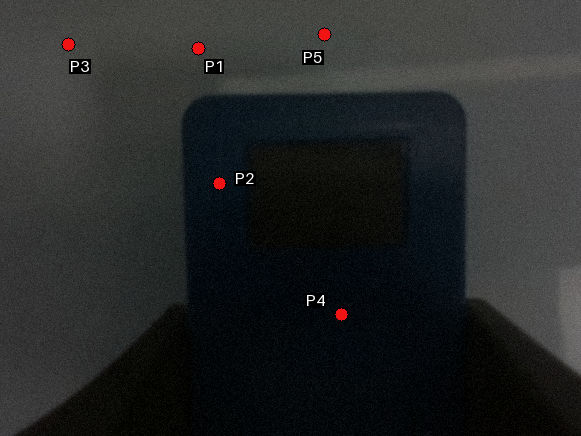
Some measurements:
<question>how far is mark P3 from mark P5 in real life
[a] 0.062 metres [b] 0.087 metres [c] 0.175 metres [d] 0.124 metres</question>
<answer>[a]</answer>
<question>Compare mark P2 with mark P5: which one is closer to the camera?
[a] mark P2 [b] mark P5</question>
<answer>[a]</answer>
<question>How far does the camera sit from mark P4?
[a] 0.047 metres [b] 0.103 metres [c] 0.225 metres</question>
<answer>[b]</answer>
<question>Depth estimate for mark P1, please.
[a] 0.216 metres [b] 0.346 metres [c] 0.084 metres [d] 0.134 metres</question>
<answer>[d]</answer>
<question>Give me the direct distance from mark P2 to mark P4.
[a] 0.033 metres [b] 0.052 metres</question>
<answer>[a]</answer>
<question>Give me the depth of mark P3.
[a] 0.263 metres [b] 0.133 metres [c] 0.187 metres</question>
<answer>[b]</answer>
